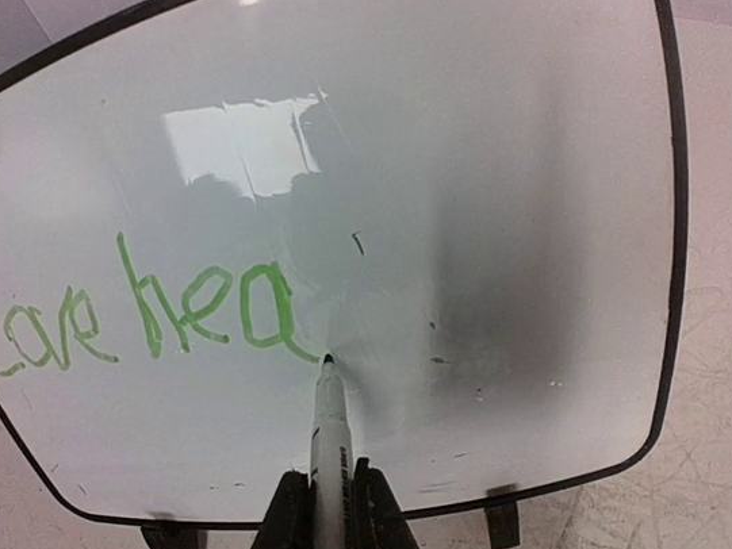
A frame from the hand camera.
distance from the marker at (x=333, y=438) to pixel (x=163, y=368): 0.080 m.
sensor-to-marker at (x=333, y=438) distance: 0.107 m.
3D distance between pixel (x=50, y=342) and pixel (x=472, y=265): 0.157 m.
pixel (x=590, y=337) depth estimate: 0.145 m.
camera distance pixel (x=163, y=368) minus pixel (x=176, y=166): 0.029 m.
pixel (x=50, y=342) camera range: 0.152 m.
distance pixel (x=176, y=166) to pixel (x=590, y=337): 0.142 m.
